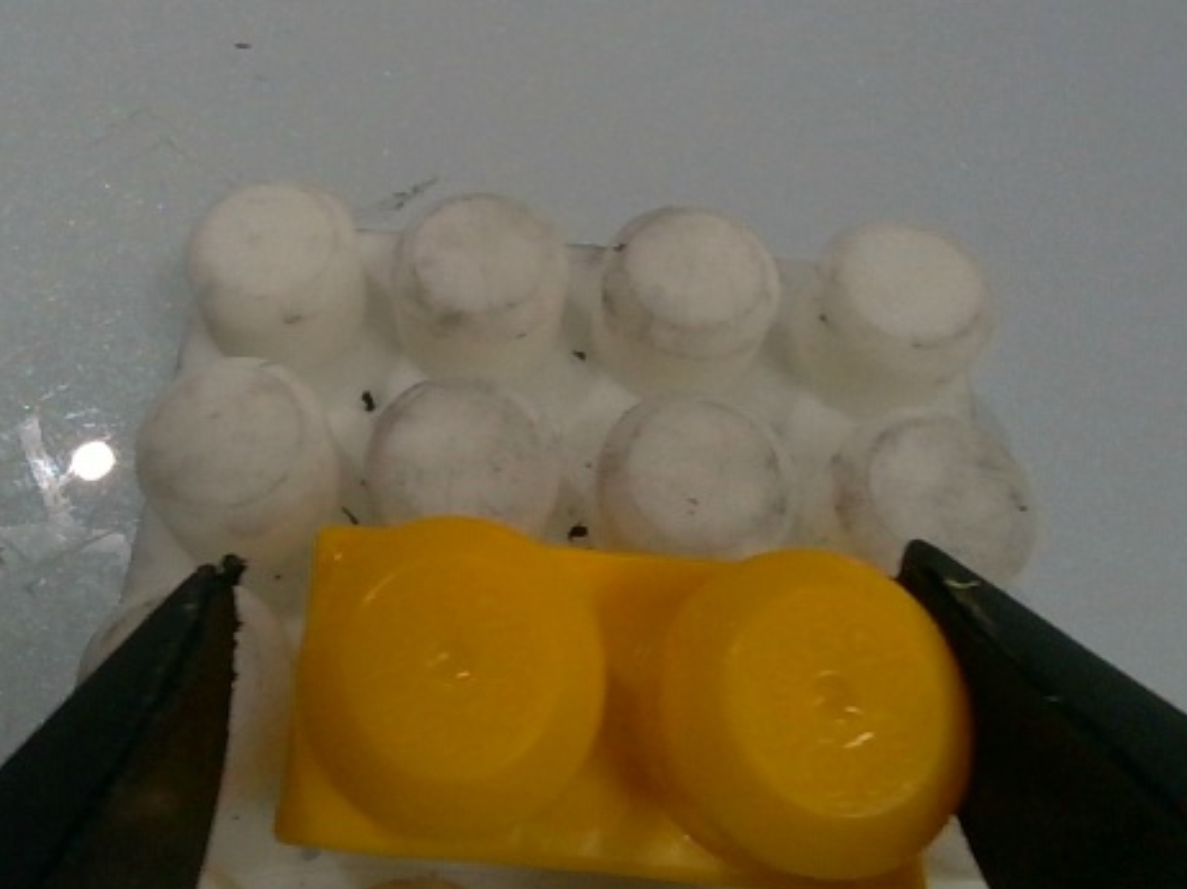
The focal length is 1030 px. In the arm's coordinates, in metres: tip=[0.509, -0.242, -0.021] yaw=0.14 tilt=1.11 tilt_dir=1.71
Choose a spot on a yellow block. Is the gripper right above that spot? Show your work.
Yellow block: at (623, 705)
Where the gripper would land: (534, 552)
Gap right in the picture ≈ 0.007 m
Gap up in the picture ≈ -0.015 m
Picture right, in the arm's axes = (cos(yaw), sin(yaw)) = (cos(0.14), sin(0.14)) = (0.990, 0.140)
Picture up, in the arm's axes = (-sin(yaw), cos(yaw)) = (-0.140, 0.990)
Move = gap right · picture right + gap up · picture up = 0.007 · (0.990, 0.140) + (-0.015) · (-0.140, 0.990) = (0.009, -0.014) m
Goal = tip + move = (0.509, -0.242) + (0.009, -0.014) = (0.518, -0.256) m
Length of the move = √(0.009² + (-0.014)²) = 0.017 m
Lined up (within 0.02 m)? 0.017 < 0.02, so yes
